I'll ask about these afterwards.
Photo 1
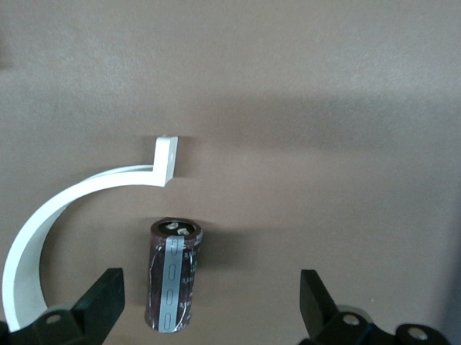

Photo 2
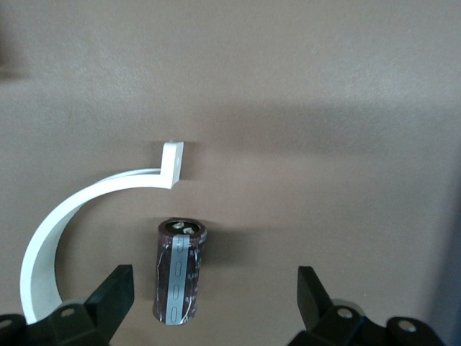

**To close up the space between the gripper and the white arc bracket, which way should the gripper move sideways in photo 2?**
left

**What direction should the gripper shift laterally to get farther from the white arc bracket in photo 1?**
right

